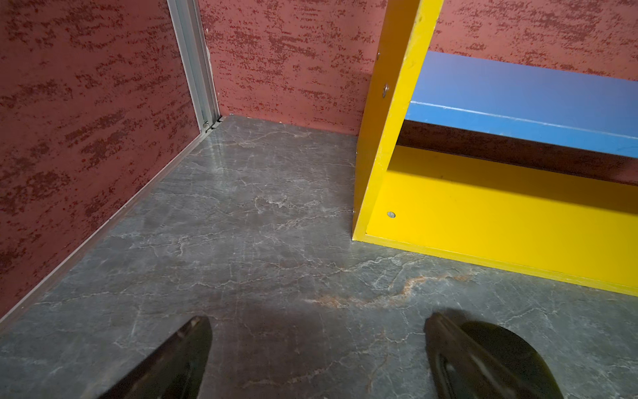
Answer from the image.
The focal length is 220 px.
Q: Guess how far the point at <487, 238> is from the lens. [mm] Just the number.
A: 254
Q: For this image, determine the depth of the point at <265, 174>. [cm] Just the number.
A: 31.7
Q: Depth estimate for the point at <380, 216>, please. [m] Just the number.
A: 0.262
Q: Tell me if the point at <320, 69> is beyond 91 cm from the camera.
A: no
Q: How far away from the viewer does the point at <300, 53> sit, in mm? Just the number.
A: 380
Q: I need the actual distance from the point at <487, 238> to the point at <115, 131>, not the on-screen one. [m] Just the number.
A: 0.471
